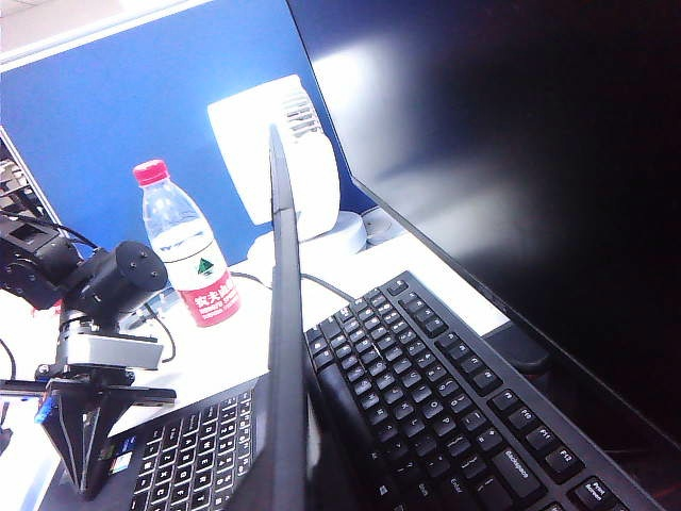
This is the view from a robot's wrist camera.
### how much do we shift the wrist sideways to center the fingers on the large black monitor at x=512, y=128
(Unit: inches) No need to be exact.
right by 3 in

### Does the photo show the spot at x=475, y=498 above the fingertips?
no

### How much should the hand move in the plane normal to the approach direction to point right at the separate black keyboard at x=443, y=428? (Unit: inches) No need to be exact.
right by 3 in / down by 7 in

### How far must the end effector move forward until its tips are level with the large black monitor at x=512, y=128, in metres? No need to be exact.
0.11 m

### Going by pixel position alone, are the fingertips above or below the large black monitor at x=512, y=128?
below

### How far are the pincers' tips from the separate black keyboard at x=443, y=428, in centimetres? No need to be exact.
26 cm

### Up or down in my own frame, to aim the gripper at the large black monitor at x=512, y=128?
up

